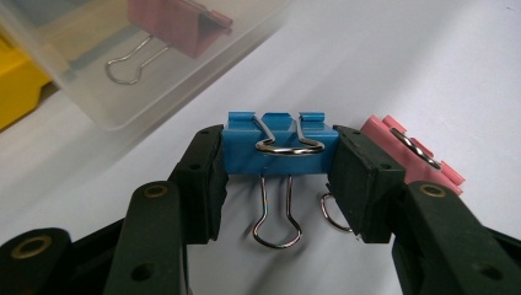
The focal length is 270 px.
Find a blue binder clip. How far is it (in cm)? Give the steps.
Position in the image: (294, 138)
Edges: (280, 113), (280, 248)
Size in pixels = 248 - 113 = 135 px
Actual size ≈ 5.3 cm
Distance from the camera = focal length × actual size / size in pixels = 270 × 5.3 / 135 = 10.6 cm
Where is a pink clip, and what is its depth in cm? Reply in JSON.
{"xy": [386, 132], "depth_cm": 10.5}
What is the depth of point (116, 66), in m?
0.15
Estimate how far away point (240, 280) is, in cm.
9.7
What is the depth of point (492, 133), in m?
0.13
